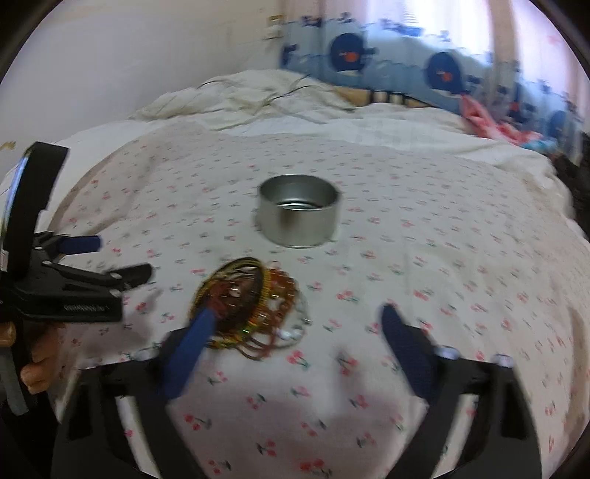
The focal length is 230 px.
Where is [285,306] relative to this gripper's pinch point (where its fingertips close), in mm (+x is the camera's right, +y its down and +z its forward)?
(-10, 14, 60)

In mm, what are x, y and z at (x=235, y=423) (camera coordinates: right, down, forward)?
(-39, 111, 108)

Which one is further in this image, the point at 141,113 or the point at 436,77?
the point at 436,77

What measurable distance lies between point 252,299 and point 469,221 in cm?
32.3

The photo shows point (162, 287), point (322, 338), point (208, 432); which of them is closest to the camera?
point (208, 432)

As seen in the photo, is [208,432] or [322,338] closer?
[208,432]

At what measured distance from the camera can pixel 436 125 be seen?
2.235 ft

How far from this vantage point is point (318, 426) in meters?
0.11

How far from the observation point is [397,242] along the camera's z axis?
247mm

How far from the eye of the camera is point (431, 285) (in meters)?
0.20

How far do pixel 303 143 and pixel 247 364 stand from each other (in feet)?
1.64

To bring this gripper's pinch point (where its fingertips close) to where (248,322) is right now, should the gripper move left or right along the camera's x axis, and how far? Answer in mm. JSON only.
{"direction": "left", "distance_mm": 37}

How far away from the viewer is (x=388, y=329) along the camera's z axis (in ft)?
0.33

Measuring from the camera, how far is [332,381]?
0.459ft

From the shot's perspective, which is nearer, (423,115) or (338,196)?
(338,196)

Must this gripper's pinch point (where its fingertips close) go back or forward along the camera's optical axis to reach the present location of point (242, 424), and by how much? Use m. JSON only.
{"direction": "back", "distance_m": 0.022}

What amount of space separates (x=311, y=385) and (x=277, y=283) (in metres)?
0.10

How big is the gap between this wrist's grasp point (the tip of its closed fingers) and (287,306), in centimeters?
6.3

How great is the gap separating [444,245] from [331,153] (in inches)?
12.73

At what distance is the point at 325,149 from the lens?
478mm

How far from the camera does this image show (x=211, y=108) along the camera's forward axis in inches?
26.41

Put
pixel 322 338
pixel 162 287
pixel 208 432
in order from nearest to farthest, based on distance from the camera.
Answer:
pixel 208 432 → pixel 322 338 → pixel 162 287

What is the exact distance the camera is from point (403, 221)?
0.915 feet

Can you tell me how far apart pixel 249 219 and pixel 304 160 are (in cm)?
21.9

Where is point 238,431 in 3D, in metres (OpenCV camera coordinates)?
(-0.036, 0.115, 0.103)

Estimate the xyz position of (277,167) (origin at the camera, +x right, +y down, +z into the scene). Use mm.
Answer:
(-35, -152, 411)

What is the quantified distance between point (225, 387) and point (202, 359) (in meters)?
0.03
